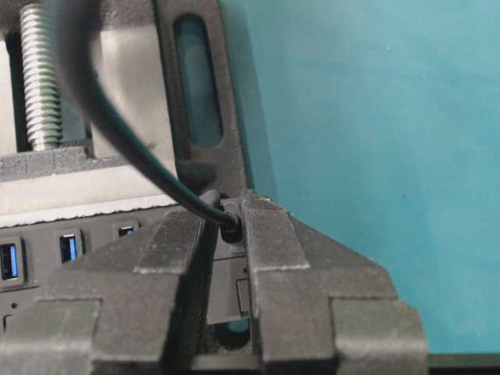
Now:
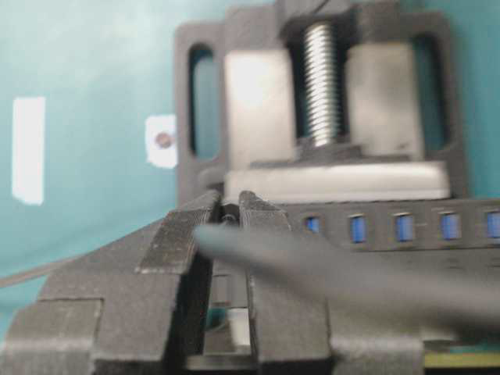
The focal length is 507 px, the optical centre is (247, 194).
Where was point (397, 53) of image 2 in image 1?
[143, 37]
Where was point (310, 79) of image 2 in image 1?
[25, 73]
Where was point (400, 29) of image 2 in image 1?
[145, 10]
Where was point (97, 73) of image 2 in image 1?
out of view
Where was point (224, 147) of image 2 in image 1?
out of view
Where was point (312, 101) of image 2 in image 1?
[28, 100]
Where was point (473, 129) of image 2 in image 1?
[253, 122]
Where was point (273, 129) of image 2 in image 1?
out of view
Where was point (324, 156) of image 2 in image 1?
[35, 165]
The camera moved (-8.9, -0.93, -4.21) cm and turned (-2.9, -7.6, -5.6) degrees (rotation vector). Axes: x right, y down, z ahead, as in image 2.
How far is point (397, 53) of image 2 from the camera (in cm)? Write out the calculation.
Same point in image 1: (143, 37)
Lens distortion: small
Without the rotation = (143, 37) rotated by (2.9, 7.6, 5.6) degrees = (227, 5)
Shift in x = 227 - 397 = -170 px
Pixels from centre = 227 - 247 = -20 px
Depth = (focal length * move right - pixels from centre * move ahead) / shift = (507 * (-8.9) - (-20) * (-4.21)) / (-170) = (-4512.3 - 84.2) / (-170) = -4596.5 / (-170) = 27.0 cm
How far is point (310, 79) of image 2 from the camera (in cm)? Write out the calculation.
Same point in image 1: (25, 73)
Lens distortion: small
Without the rotation = (25, 73) rotated by (2.9, 7.6, 5.6) degrees = (112, 34)
Shift in x = 112 - 310 = -198 px
Pixels from centre = 112 - 247 = -135 px
Depth = (focal length * move right - pixels from centre * move ahead) / shift = (507 * (-8.9) - (-135) * (-4.21)) / (-198) = (-4512.3 - 568.35) / (-198) = -5080.65 / (-198) = 25.7 cm
